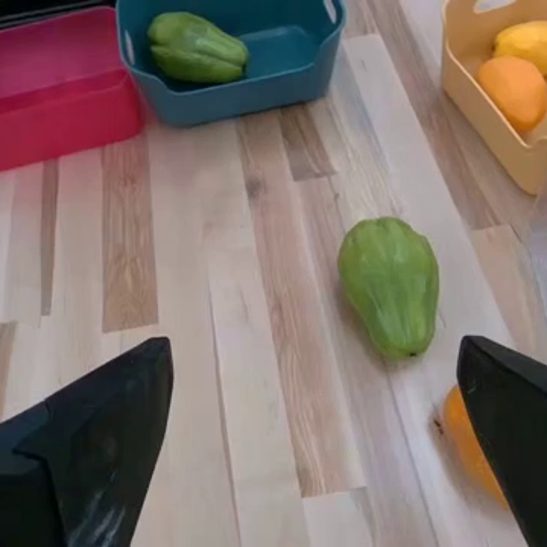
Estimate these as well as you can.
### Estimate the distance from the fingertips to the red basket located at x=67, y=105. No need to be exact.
roughly 418 millimetres

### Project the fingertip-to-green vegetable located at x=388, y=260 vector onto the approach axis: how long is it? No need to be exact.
roughly 233 millimetres

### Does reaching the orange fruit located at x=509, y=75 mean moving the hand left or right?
right

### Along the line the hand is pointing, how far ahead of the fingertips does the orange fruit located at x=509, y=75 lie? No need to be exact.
roughly 361 millimetres

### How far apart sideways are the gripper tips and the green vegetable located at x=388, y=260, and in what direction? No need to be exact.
right by 70 millimetres

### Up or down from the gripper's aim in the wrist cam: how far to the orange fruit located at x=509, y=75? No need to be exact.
up by 72 millimetres

